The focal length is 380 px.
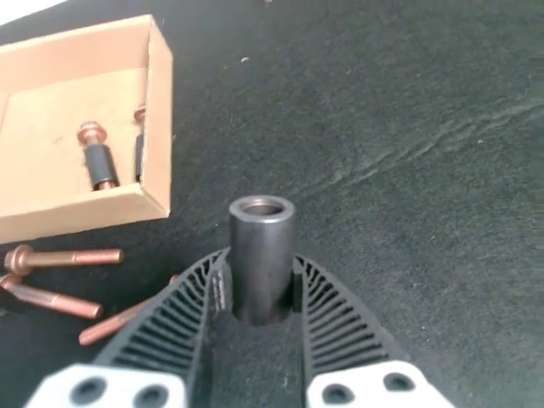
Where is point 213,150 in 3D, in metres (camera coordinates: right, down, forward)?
(-0.039, -0.035, 0.283)

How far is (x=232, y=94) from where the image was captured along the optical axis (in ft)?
0.99

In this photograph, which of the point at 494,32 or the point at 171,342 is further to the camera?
the point at 494,32

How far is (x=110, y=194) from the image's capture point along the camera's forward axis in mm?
236

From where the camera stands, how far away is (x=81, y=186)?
28.0 cm

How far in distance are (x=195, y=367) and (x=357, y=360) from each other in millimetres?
35

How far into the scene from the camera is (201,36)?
0.34 metres

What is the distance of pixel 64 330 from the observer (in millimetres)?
253

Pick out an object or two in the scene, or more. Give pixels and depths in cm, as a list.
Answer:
- upright dark sleeve [261, 255]: 11.8 cm

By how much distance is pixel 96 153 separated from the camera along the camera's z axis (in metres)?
0.27

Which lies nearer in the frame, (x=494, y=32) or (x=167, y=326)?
(x=167, y=326)

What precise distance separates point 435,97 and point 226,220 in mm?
167

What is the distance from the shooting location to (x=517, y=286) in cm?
20.8

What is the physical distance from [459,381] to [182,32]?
12.89 inches

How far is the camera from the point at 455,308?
8.24 inches

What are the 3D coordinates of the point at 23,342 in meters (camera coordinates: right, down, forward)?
(-0.161, 0.095, 0.255)

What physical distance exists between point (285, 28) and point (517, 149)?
0.644 feet

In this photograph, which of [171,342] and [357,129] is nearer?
[171,342]
